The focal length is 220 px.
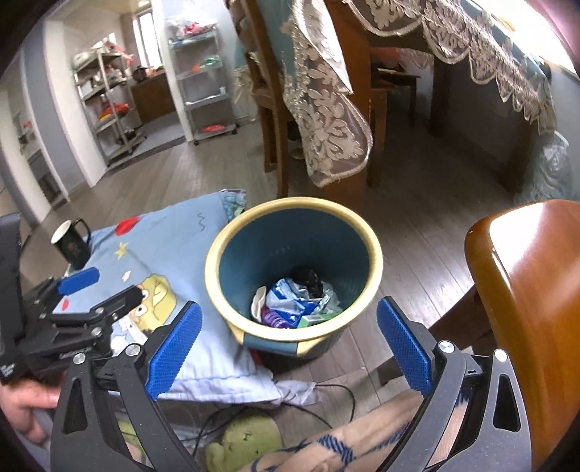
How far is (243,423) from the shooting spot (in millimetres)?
316

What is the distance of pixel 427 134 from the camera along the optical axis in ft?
4.022

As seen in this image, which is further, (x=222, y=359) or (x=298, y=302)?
(x=298, y=302)

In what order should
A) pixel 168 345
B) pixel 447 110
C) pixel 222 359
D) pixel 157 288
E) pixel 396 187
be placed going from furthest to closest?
1. pixel 447 110
2. pixel 396 187
3. pixel 157 288
4. pixel 222 359
5. pixel 168 345

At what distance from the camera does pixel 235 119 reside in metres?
1.516

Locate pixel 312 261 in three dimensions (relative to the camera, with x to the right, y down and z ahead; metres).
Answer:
(0.047, 0.047, 0.479)

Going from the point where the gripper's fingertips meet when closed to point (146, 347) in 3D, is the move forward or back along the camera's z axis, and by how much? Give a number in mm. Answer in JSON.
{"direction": "back", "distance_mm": 60}

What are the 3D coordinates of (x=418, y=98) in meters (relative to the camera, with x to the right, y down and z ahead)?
(1.003, -1.109, 1.279)

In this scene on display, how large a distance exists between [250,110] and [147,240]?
0.817 metres

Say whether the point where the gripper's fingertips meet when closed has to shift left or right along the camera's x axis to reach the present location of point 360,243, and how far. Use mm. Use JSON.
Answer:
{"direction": "right", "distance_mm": 109}

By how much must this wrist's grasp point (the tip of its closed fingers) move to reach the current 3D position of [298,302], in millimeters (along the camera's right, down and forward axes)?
(13, 83, 290)

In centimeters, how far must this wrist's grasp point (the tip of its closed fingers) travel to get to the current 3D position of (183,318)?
6.4

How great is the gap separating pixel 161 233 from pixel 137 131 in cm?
258.7

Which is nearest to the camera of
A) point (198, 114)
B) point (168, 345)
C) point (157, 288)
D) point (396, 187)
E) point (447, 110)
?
point (168, 345)

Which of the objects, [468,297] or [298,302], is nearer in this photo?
[468,297]

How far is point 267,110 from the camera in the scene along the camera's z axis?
80.5 cm

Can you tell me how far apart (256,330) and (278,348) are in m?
0.033

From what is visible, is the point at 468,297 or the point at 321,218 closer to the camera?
the point at 468,297

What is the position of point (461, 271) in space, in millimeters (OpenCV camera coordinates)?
(525, 97, 536)

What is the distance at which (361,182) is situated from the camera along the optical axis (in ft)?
1.389

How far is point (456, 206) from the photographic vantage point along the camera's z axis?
724mm

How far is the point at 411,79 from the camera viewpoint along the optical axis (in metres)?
1.065

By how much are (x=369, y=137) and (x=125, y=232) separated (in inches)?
22.56

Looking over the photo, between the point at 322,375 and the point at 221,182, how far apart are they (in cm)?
91.1

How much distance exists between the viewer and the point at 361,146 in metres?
0.290

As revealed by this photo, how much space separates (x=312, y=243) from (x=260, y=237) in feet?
0.343

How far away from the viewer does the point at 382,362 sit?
0.423m
